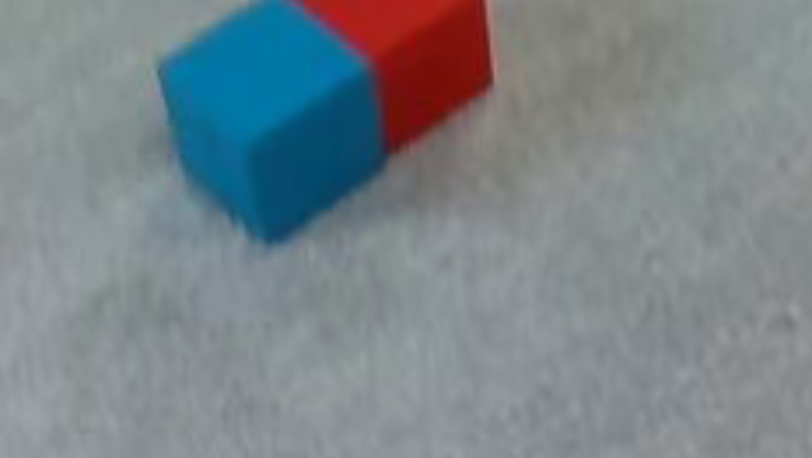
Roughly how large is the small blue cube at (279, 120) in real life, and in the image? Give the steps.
True size ≈ 5.1 cm
Opposite edges: (212, 29), (336, 198)
Size in the image = √((336 - 212)² + (198 - 29)²) = 210 px
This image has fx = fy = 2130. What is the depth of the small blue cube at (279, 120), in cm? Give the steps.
Depth = focal length · true size / size in the image = 2130 · 5.1 / 210 = 51.7 cm
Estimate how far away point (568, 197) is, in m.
0.519
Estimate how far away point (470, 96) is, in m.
0.543
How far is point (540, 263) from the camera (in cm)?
50.5
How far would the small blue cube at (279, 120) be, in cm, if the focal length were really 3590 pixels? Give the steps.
Depth = focal length · true size / size in the image = 3590 · 5.1 / 210 = 87.2 cm
